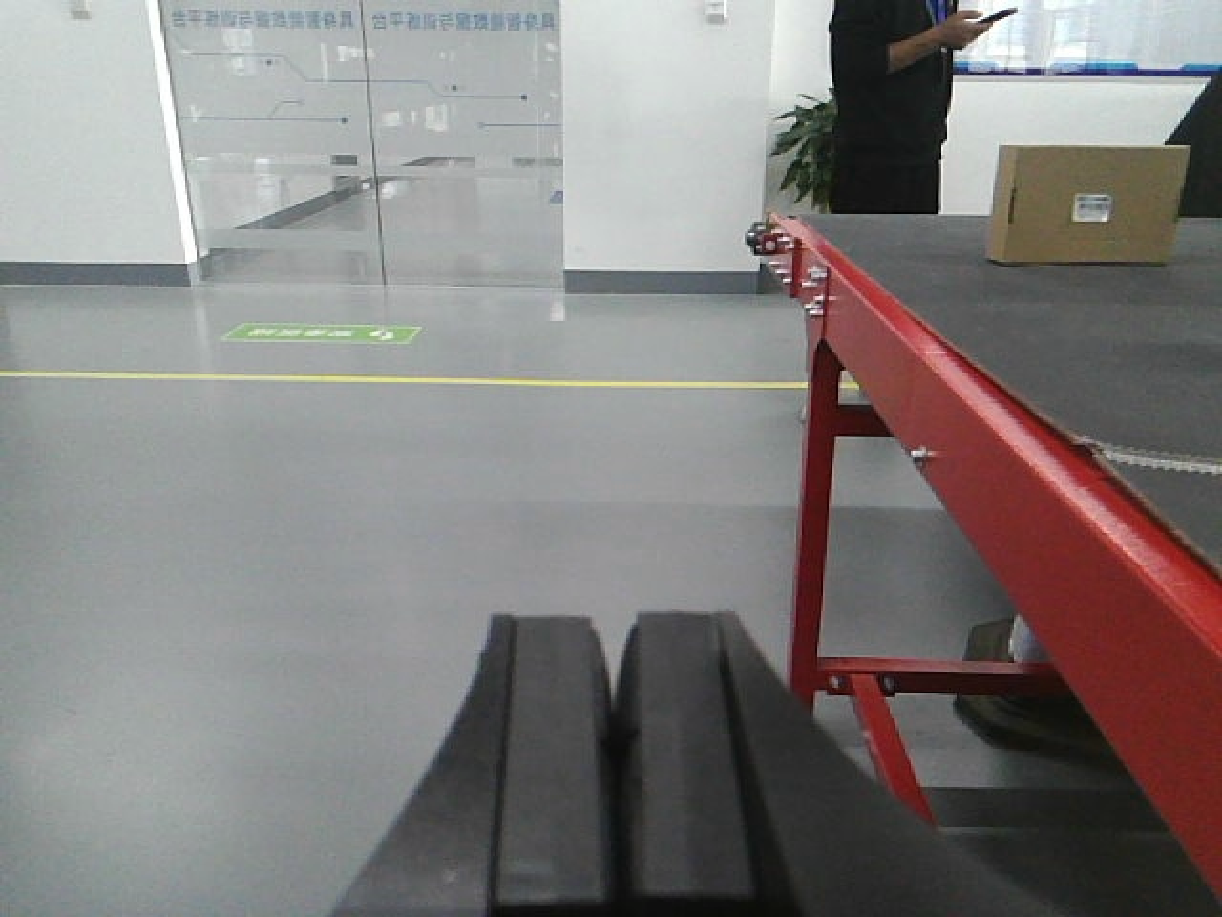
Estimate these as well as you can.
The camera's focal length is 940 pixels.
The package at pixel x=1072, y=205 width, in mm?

About 150 millimeters.

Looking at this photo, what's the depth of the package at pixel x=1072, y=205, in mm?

1260 millimeters.

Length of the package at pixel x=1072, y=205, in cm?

around 24.3 centimeters

